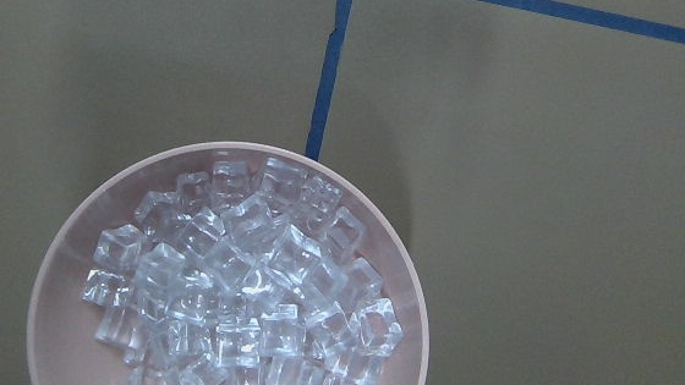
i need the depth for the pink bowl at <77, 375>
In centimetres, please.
It's 32 centimetres away.
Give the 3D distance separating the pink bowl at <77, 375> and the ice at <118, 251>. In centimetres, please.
It comes to 7 centimetres.
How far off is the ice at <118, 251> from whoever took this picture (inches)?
Estimated at 13 inches.
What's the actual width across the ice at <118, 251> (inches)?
About 1 inch.
